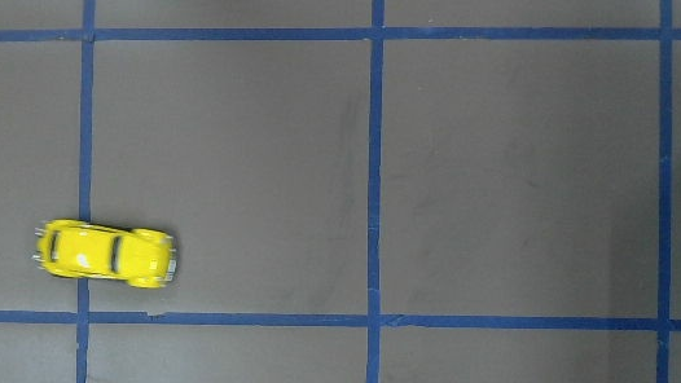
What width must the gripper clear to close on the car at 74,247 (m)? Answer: Just about 0.041 metres.
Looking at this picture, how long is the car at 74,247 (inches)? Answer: Looks like 4.5 inches.
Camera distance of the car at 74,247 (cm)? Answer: 48.6 centimetres.
